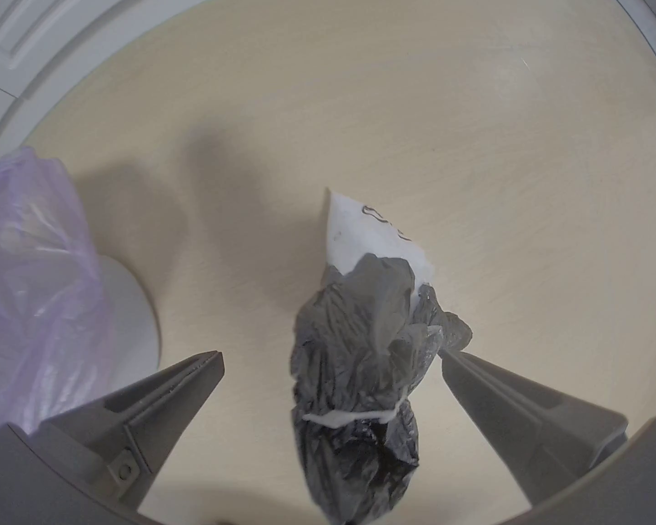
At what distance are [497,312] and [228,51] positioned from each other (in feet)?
1.482

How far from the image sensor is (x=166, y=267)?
0.747ft

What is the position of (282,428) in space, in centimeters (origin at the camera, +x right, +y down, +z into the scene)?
(-4.9, 18.3, 23.1)

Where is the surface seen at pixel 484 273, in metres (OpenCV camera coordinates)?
(0.167, 0.015, 0.224)

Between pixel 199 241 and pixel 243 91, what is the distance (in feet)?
0.582

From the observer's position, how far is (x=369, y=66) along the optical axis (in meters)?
0.216

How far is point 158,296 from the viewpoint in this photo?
22.9cm

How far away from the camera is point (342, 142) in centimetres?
22.0

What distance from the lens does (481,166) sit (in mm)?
220

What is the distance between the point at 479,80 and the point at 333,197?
25.3cm

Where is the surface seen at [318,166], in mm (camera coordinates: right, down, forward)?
(-9, -95, 221)

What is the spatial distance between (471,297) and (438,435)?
169 millimetres

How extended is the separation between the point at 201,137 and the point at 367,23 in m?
0.259

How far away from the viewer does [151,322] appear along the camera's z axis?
22.6 cm

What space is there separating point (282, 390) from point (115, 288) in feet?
0.730

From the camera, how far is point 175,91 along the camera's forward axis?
0.218 meters

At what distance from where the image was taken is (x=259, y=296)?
0.742 feet

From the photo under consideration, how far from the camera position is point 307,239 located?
22.4cm
